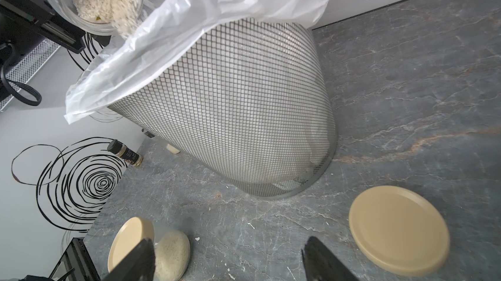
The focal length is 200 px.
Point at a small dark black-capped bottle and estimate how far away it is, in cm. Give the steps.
Pixel: (126, 153)
Edge pixels: (109, 143), (141, 162)
Size in pixels = √((141 - 109)² + (162 - 143)²) = 37 px
True size ≈ 11.4 cm
Distance = focal length × true size / size in pixels = 200 × 11.4 / 37 = 61.6 cm
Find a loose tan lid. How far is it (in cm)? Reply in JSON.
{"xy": [398, 231], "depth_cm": 20.5}
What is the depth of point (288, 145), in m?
0.24
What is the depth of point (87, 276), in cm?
50.7
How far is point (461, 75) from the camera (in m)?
0.26
